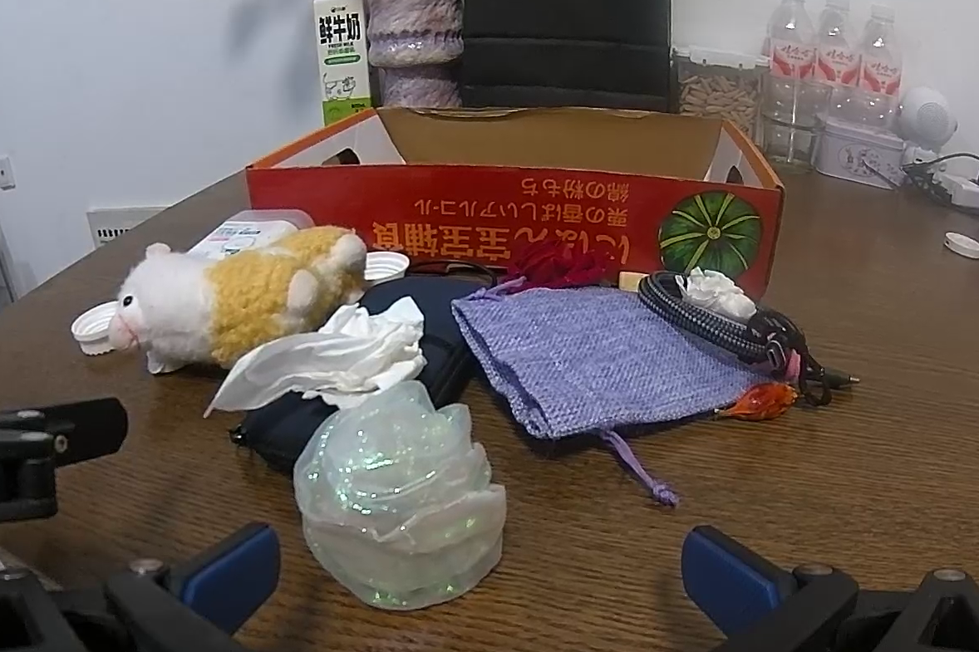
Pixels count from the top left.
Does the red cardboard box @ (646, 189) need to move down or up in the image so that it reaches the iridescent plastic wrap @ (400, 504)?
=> Down
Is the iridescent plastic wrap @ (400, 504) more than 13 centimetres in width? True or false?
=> False
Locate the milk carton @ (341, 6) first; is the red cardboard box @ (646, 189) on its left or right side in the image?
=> Right
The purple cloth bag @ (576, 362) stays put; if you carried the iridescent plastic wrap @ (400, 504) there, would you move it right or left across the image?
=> Right
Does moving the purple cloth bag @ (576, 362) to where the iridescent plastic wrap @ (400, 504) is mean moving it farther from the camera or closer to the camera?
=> Closer
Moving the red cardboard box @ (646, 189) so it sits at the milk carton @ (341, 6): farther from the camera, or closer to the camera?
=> Farther
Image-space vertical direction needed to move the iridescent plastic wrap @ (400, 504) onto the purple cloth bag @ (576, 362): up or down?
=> Up
